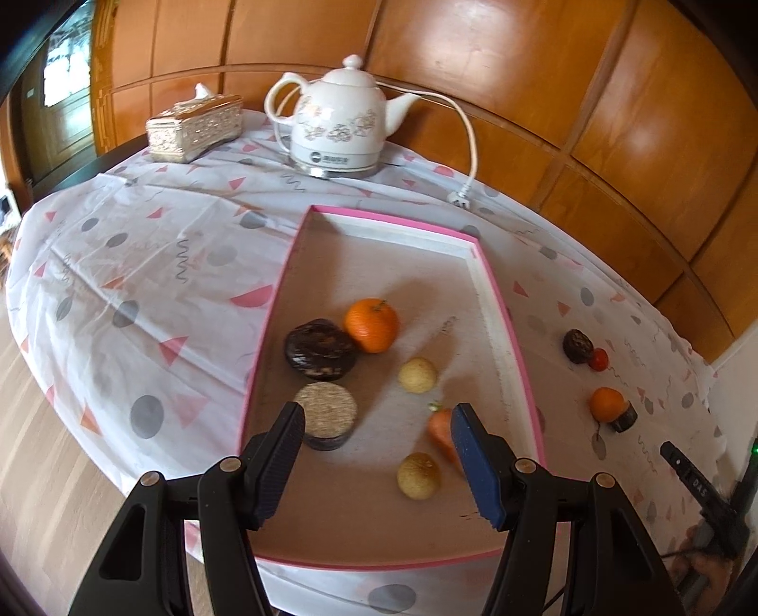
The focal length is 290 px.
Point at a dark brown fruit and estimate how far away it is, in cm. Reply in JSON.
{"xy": [317, 347], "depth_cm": 17.5}
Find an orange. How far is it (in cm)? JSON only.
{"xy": [372, 323], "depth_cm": 19.2}
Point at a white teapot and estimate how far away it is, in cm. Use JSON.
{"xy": [343, 121], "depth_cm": 32.1}
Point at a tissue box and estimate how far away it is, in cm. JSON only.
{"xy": [195, 125], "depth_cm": 33.2}
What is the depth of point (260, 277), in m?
0.24
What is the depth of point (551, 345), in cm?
28.4
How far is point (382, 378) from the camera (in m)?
0.20
